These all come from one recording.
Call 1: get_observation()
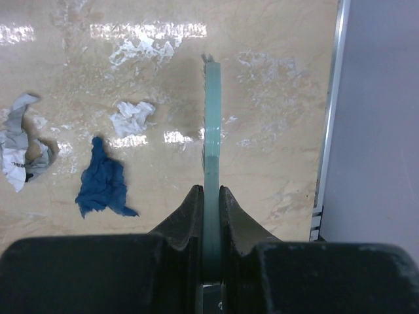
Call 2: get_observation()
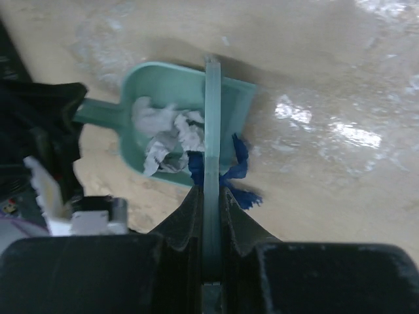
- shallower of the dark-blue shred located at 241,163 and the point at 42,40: dark-blue shred located at 241,163
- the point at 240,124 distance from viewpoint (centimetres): 26.6
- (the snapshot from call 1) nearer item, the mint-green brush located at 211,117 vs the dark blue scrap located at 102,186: mint-green brush
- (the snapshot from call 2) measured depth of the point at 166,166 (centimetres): 29.3
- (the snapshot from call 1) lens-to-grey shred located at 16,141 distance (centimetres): 27.6
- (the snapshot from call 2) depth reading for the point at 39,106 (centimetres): 21.5
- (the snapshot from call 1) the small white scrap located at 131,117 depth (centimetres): 29.6
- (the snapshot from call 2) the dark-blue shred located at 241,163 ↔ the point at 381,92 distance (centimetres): 14.3
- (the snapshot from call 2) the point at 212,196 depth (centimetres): 12.1
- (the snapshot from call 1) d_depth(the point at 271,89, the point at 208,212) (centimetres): 20.9
